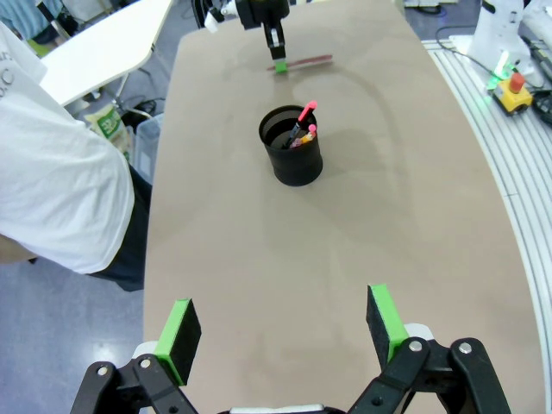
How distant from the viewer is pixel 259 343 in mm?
411

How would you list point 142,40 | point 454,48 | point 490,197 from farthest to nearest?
point 142,40, point 454,48, point 490,197

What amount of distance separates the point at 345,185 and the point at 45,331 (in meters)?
2.14

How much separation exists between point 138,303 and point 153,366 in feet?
5.39

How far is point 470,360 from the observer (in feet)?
0.26

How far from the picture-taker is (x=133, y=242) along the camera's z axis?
0.69 metres

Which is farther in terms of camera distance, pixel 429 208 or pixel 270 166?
pixel 270 166

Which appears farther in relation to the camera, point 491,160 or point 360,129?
point 491,160

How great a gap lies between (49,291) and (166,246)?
73.49 inches

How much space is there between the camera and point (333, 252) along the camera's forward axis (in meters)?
0.44

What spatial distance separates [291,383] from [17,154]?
56.3cm

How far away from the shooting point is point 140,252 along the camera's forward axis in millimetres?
721

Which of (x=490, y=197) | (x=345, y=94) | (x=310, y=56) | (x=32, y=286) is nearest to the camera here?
(x=490, y=197)

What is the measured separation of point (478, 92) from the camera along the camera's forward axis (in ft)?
2.15

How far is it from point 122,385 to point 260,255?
37.6cm

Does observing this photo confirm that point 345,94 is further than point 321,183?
Yes

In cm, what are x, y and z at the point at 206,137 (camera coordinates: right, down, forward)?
(-13.6, -14.8, 58.4)

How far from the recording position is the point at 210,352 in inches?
16.47

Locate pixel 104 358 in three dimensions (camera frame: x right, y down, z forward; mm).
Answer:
(-954, 799, 1423)

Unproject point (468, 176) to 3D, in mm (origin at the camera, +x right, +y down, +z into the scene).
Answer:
(310, -61, 439)

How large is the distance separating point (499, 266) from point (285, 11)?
556 millimetres

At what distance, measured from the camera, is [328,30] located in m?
0.65

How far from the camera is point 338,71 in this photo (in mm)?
586
